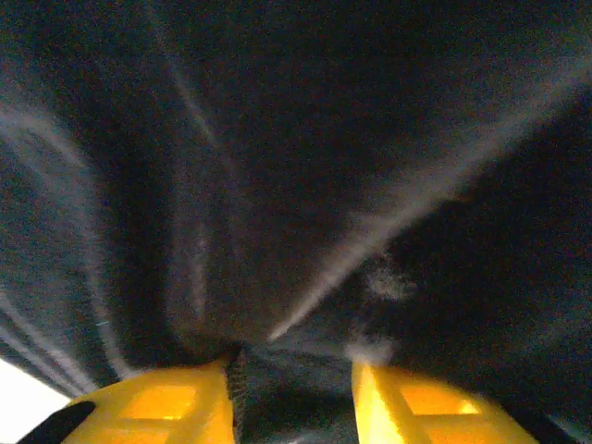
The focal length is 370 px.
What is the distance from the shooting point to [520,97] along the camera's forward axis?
0.053 m

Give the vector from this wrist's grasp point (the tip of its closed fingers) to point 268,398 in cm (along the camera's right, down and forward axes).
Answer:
(-0.8, 1.4, 1.0)

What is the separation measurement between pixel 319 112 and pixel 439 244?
33 millimetres

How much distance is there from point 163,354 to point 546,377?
0.288 ft

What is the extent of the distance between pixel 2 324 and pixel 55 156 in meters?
0.070

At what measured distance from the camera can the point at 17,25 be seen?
6.2cm

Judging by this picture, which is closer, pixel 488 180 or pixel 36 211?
pixel 488 180

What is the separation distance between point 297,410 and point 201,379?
0.043 m

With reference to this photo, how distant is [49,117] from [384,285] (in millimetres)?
77

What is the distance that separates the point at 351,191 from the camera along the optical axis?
6.8cm

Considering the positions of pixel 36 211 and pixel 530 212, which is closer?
pixel 530 212

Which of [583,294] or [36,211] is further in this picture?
[36,211]

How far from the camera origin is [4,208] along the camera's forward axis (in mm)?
91

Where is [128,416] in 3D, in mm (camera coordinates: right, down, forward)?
(-29, 33, 62)

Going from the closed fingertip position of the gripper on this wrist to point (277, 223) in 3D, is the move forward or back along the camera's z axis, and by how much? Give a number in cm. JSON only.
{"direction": "back", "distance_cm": 1.9}

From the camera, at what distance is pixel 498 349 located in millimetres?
71

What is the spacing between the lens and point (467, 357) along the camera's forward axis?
7.3 cm

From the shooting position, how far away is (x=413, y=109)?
0.058 metres

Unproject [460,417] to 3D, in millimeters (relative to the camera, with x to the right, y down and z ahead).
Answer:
(27, 32, 60)

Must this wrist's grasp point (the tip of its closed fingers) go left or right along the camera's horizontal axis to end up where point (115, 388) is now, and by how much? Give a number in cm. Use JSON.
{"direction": "left", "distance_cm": 3.5}

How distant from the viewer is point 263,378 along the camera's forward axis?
0.100 metres

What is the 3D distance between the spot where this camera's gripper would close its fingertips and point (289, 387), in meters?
0.011

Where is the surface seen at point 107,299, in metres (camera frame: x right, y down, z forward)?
(-0.051, 0.020, 0.098)

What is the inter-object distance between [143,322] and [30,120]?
2.12 inches

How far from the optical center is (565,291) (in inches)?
2.52
